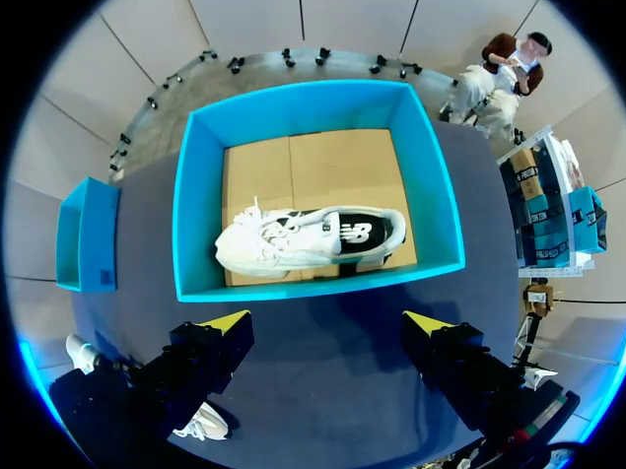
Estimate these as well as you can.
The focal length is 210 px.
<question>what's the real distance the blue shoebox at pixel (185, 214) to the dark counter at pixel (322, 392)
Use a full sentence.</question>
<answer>The Euclidean distance from the blue shoebox at pixel (185, 214) to the dark counter at pixel (322, 392) measures 39.6 centimeters.</answer>
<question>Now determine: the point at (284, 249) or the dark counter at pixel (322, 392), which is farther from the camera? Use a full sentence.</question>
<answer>Of the point at (284, 249) and the dark counter at pixel (322, 392), the more distant from the viewpoint is the dark counter at pixel (322, 392).</answer>
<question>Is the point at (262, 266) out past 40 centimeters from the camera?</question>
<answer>no</answer>
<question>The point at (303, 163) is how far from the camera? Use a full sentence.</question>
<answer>The depth of the point at (303, 163) is 38.1 centimeters.</answer>
